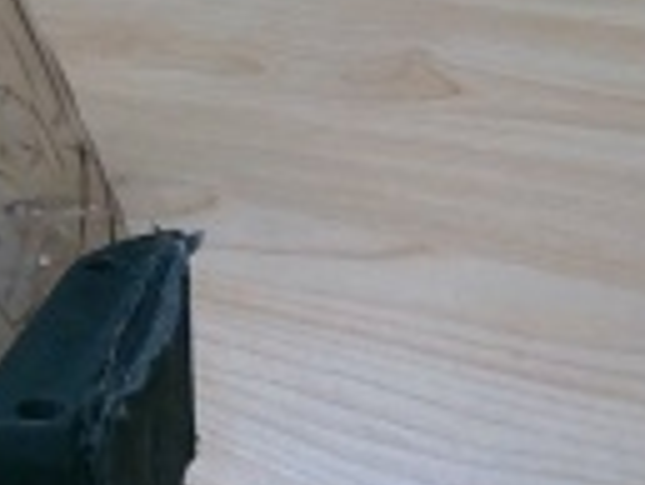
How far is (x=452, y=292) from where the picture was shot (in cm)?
25.9

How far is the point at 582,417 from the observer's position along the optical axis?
22.5 centimetres

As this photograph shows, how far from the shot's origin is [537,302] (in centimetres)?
25.1

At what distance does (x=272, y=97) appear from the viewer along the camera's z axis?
0.33 metres

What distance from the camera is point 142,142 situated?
33.0cm

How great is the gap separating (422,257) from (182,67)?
0.415 ft

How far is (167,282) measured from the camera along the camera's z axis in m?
0.10

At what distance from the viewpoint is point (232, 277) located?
0.28 meters

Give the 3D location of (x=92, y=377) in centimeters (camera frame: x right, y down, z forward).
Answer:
(-1.6, 1.0, 7.8)

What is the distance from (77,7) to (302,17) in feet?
0.30

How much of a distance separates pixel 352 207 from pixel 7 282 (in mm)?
91

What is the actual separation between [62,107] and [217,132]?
75mm

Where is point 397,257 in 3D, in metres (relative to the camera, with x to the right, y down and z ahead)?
(0.019, 0.004, 0.271)

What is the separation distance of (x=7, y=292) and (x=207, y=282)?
5.2 cm

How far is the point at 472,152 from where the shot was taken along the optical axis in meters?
0.29

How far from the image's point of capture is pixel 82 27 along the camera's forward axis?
0.39 meters

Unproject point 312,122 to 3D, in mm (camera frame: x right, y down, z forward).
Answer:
(-3, -35, 320)
